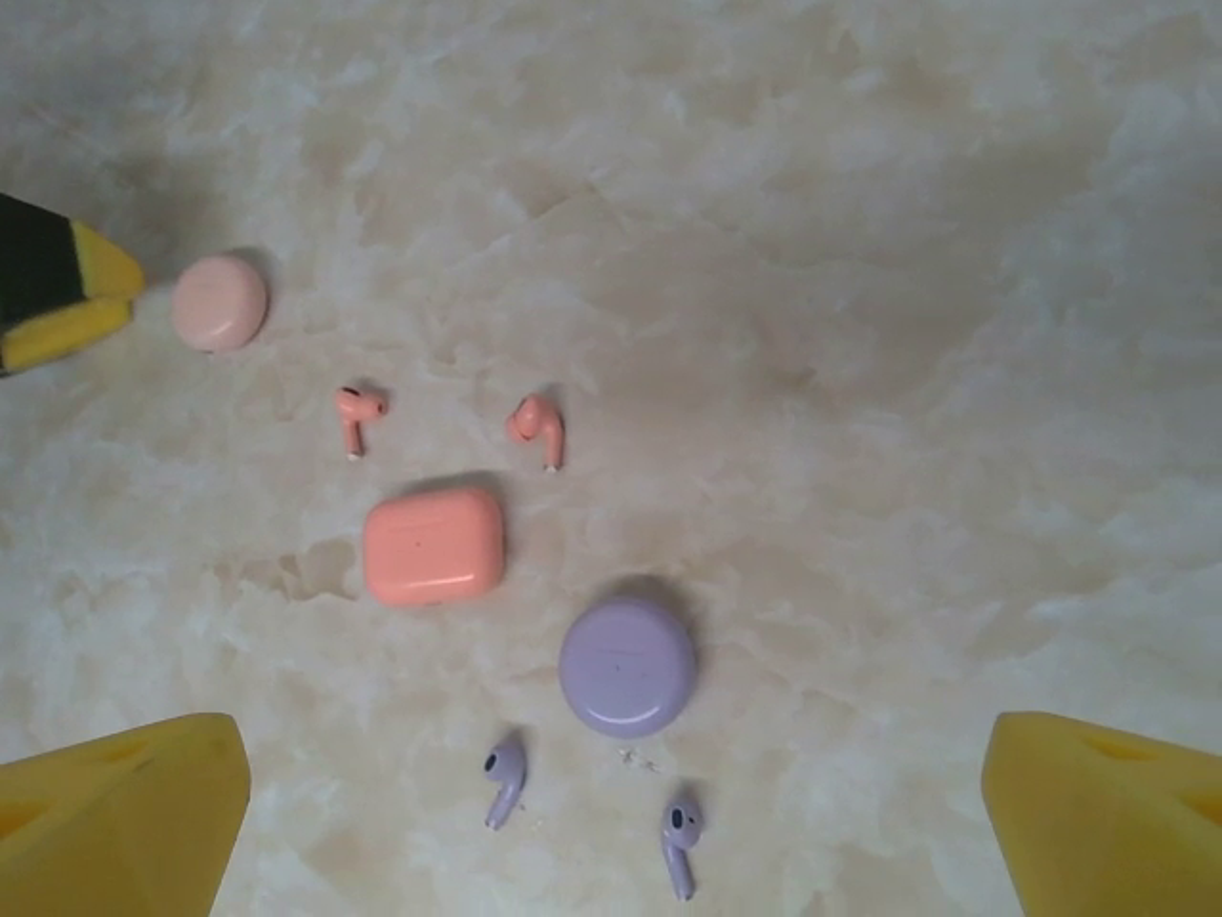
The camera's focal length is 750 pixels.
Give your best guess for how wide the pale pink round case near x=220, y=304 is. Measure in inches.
1.9in
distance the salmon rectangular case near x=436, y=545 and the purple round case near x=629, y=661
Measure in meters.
0.089m
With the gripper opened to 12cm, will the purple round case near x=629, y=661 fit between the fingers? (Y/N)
Y
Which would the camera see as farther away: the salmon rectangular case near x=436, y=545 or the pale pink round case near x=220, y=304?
the pale pink round case
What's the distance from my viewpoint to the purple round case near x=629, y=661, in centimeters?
26.0cm
